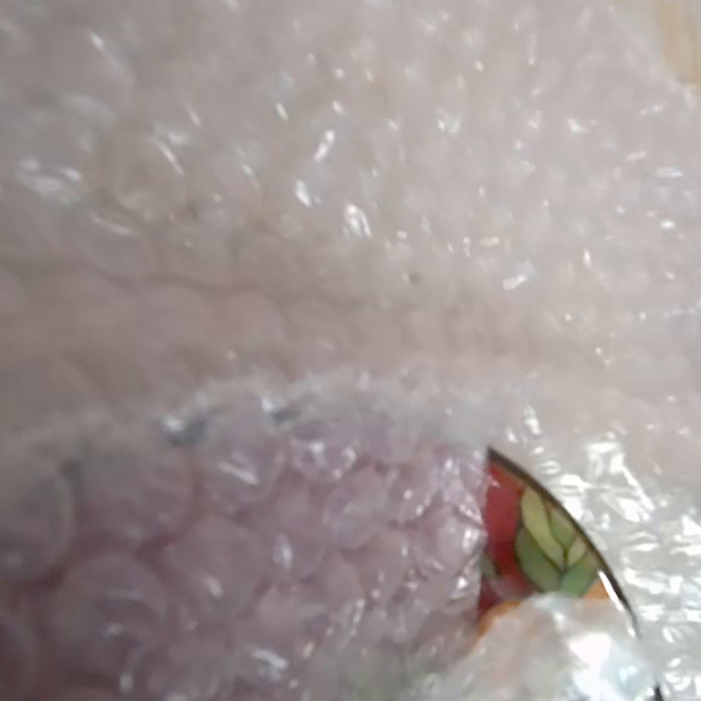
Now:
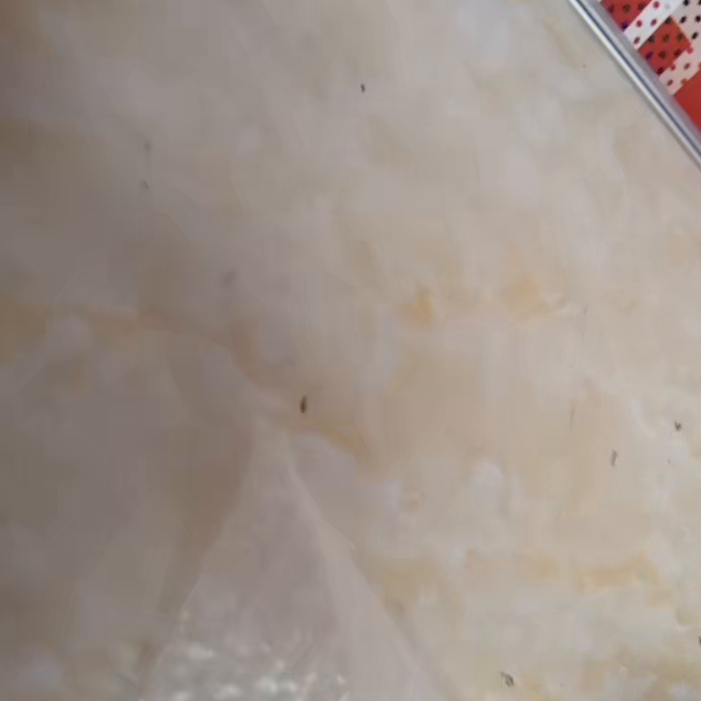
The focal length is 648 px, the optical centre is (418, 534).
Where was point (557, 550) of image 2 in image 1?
out of view
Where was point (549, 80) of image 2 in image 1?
out of view
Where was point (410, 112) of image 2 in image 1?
out of view
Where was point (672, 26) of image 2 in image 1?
out of view
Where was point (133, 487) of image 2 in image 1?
out of view
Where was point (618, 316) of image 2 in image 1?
out of view
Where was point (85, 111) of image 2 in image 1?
out of view
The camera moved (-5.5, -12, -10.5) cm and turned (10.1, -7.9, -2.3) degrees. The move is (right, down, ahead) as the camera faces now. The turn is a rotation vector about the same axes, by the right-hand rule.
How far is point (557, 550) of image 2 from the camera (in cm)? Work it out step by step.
Match in image 1: out of view, so can't triangulate
Depth: about 22.2 cm
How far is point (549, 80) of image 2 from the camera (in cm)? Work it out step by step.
Match in image 1: out of view, so can't triangulate
Depth: about 26.0 cm
